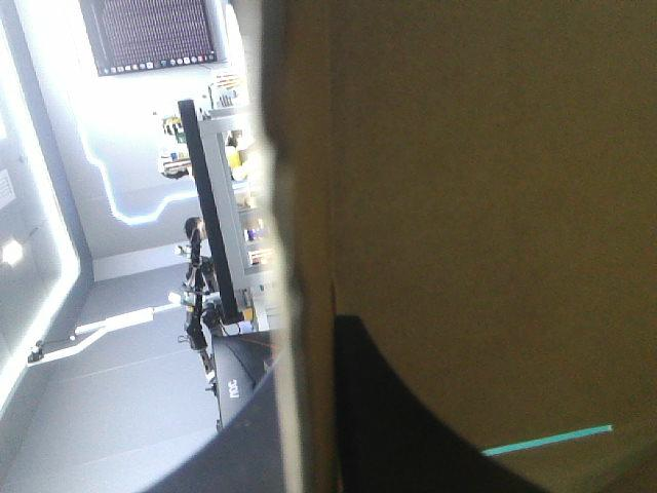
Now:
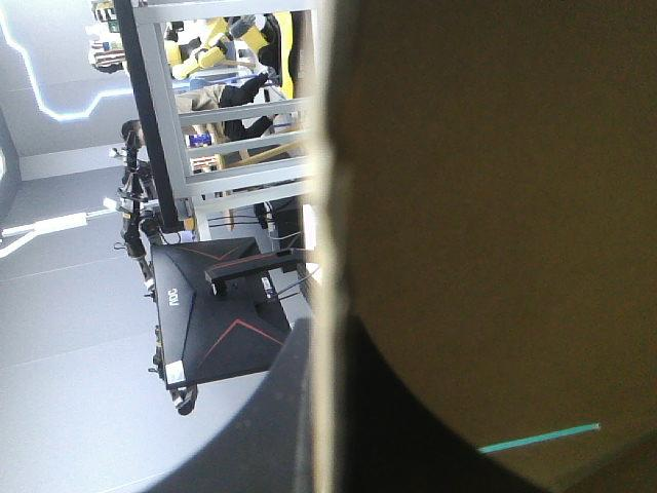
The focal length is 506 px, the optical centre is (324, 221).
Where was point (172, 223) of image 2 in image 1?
[232, 314]
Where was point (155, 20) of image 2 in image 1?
[217, 130]
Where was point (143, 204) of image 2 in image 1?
[205, 297]
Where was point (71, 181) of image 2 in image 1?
[139, 279]
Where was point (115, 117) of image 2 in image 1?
[180, 218]
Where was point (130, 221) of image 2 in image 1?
[193, 314]
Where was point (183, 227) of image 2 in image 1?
[242, 318]
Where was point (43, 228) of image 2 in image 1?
[112, 325]
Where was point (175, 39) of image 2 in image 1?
[234, 145]
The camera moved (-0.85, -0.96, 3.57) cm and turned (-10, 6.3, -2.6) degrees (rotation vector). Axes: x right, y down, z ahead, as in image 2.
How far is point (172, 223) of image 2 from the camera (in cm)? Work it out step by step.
Match in image 1: (232, 314)
Lens distortion: small
Corrected for the turn = (232, 314) rotated by (10, -6.3, 2.6) degrees = (173, 220)
Shift in y = 220 − 223 = -3 px, too small to triangulate
Depth ≈ 174.9 cm
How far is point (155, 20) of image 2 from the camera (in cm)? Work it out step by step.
Match in image 1: (217, 130)
Lens distortion: small
Corrected for the turn = (217, 130) rotated by (10, -6.3, 2.6) degrees = (157, 24)
Shift in y = 24 − 20 = 4 px, too small to triangulate
Depth ≈ 157.8 cm
